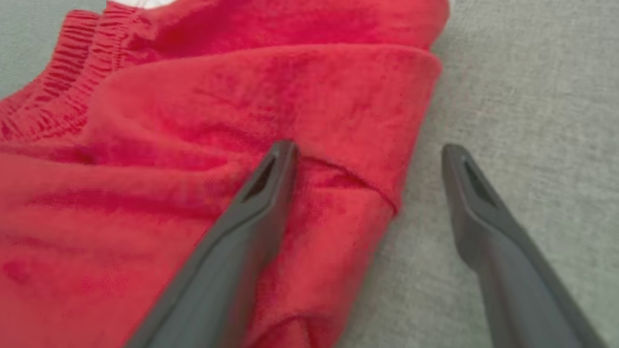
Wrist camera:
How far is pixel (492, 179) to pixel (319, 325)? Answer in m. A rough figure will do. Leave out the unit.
0.06
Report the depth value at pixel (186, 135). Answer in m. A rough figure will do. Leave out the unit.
0.12
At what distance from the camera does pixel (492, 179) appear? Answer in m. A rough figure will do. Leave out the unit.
0.10
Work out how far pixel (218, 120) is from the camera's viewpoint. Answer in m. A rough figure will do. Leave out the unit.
0.11
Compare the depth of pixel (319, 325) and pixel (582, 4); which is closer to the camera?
pixel (319, 325)
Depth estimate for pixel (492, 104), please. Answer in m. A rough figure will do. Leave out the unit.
0.12
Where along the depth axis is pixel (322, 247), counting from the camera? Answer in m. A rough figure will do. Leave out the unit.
0.09
